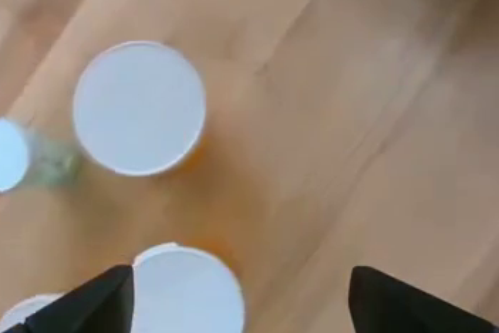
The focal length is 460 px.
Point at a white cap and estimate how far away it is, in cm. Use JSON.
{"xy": [141, 96], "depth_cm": 15.3}
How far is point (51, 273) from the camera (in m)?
0.227
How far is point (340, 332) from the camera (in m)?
0.221
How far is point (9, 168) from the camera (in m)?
0.161
